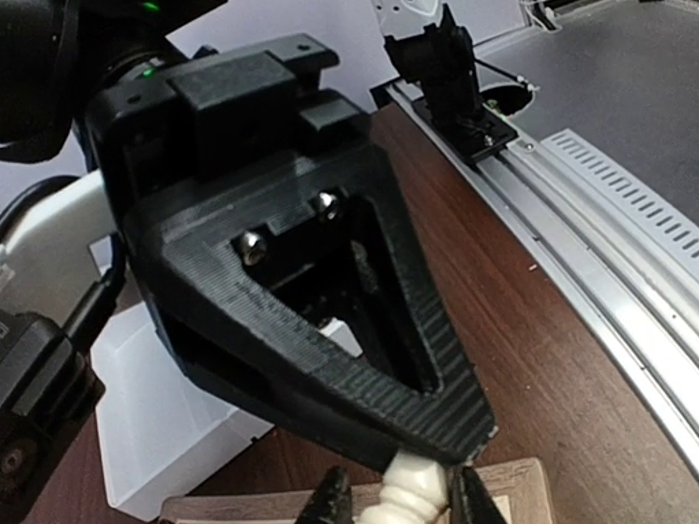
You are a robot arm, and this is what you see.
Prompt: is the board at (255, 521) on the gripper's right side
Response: No

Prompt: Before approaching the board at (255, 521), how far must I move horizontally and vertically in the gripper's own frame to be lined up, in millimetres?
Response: Left 97 millimetres and down 187 millimetres

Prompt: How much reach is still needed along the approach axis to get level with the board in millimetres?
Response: 99 millimetres

